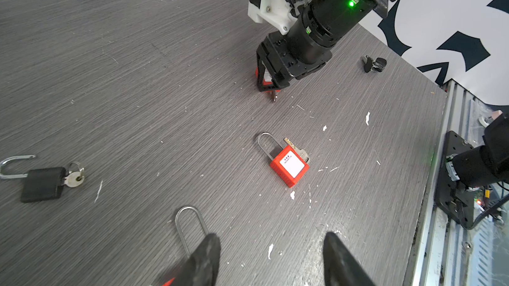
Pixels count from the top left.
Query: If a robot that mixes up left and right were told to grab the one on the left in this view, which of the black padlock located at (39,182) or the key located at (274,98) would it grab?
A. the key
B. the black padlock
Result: A.
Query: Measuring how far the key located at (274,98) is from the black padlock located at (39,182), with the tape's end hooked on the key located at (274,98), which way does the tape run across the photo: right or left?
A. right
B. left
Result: B.
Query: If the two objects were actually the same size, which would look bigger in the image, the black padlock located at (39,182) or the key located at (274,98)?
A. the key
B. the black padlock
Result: B.
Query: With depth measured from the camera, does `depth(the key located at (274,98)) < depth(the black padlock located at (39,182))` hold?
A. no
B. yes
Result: A.
